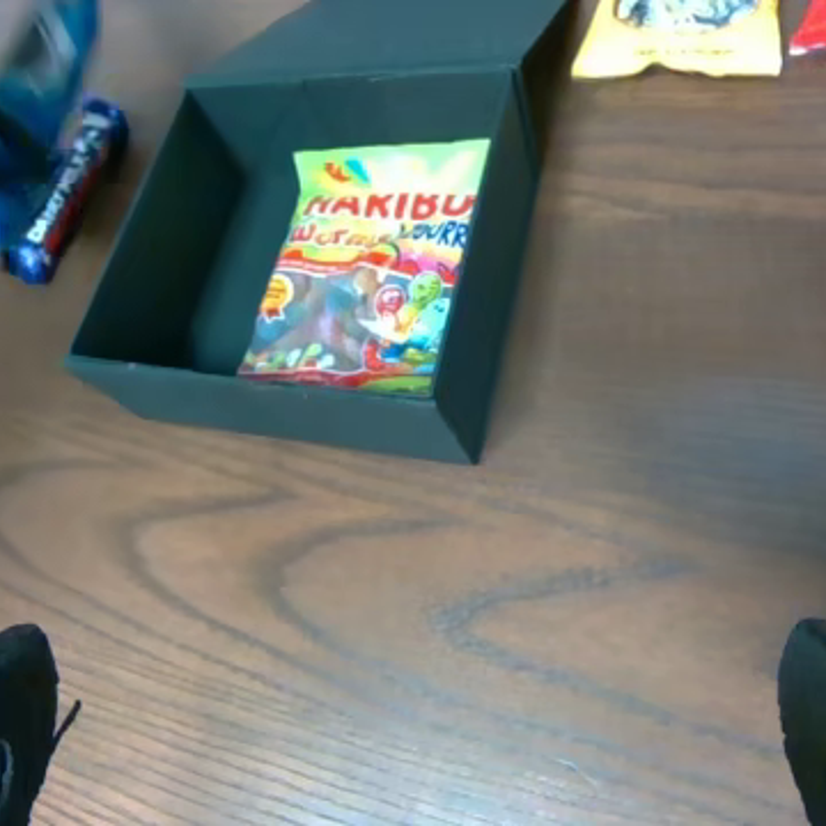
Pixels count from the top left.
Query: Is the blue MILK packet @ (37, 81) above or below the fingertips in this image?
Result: In the image, the blue MILK packet @ (37, 81) is above the fingertips.
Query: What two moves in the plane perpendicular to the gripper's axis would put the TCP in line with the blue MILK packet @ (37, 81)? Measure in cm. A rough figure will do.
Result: Shift 19 cm to the left and 7 cm up.
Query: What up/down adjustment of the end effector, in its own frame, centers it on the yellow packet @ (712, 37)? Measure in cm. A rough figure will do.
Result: The up/down move of the end effector in its own frame that lines it up with the yellow packet @ (712, 37) is 9 cm up.
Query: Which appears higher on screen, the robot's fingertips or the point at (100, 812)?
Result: In the image, the robot's fingertips appear higher than the point at (100, 812).
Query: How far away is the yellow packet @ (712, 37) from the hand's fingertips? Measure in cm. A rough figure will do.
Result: About 43 cm.
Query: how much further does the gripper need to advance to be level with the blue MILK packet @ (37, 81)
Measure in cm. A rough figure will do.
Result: Close to 35 cm.
